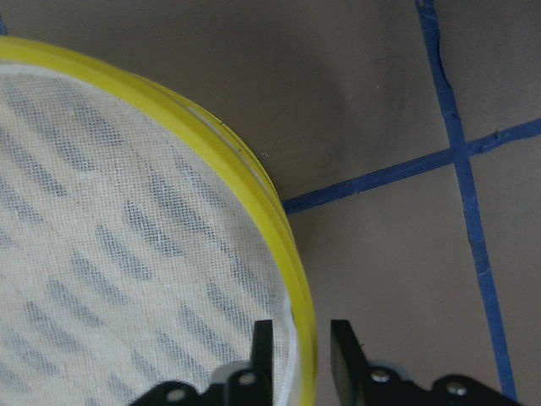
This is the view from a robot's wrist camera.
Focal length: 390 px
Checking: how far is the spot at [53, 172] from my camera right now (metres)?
About 0.155 m.
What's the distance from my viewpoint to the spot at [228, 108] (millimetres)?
About 237 mm.
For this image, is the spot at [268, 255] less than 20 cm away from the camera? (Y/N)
Y.
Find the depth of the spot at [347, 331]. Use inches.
About 5.4 in.
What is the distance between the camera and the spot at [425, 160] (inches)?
About 9.7 in.
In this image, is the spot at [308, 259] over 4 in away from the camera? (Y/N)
Y.
